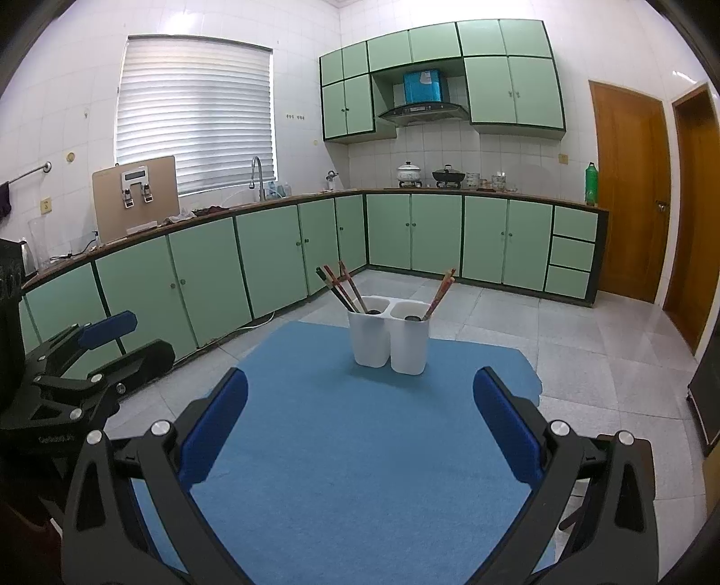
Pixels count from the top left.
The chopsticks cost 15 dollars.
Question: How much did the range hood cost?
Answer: I can't tell the range hood's cost from the photo.

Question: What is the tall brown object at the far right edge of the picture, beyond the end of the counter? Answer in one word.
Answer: Door

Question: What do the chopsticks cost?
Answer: The chopsticks cost 15 dollars.

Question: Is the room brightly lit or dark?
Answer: Brightly lit

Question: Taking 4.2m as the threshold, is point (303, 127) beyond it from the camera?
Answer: Nope

